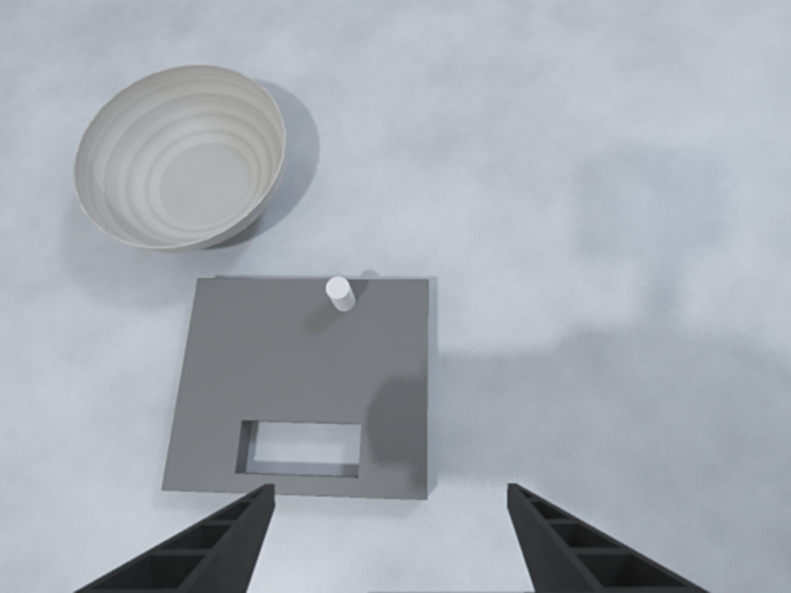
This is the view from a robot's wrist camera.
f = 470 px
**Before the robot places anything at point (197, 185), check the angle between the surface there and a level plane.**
about 0 degrees

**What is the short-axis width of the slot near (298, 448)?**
about 0.024 m

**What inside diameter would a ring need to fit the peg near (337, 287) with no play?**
about 0.011 m

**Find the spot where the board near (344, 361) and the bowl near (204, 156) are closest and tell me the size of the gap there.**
about 0.014 m

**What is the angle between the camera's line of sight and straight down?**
about 19 degrees

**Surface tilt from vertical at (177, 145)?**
about 62 degrees

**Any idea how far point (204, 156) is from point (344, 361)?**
about 0.158 m

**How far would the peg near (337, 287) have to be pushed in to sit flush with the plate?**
about 0.020 m

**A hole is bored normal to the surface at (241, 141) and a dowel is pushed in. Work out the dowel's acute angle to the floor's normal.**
about 28 degrees

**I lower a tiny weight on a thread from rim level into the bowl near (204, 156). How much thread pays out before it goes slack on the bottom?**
about 0.032 m

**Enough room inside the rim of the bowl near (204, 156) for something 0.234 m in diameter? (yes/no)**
no

